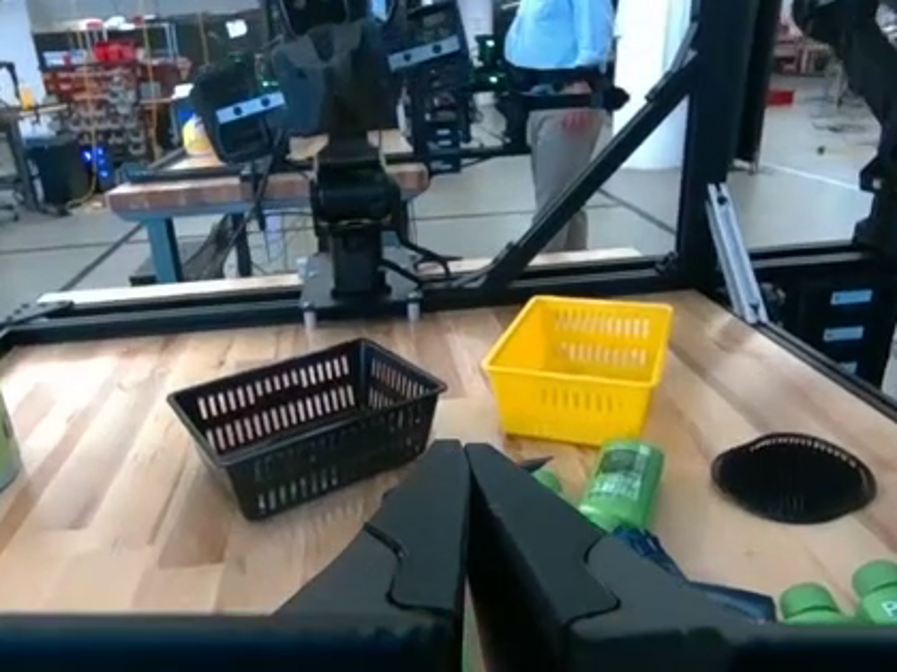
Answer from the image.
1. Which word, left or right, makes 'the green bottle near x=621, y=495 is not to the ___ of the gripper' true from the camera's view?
left
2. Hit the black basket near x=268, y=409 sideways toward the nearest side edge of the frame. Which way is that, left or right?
left
